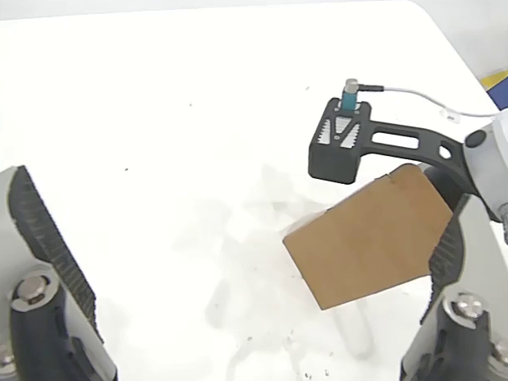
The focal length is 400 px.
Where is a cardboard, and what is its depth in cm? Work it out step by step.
Position in the image: (374, 240)
Opposite edges: (349, 196), (399, 283)
Size in pixels = sqrt((399 - 349)**2 + (283 - 196)**2) = 100 px
True size ~ 7.9 cm
Depth = focal length * true size / size in pixels = 400 * 7.9 / 100 = 31.6 cm
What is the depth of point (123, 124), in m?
0.388
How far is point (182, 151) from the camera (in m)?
0.405
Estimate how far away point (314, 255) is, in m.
0.375
